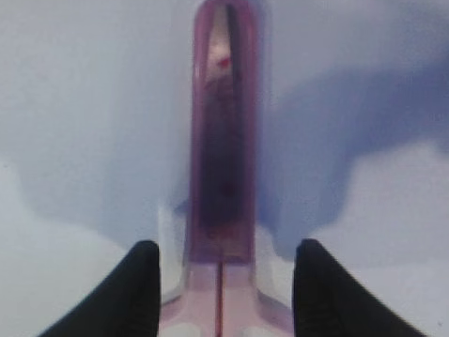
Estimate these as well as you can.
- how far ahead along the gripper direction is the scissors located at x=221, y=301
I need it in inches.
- 0.4 in
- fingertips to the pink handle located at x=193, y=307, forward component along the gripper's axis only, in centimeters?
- 1.1 cm
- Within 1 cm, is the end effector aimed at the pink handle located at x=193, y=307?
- no
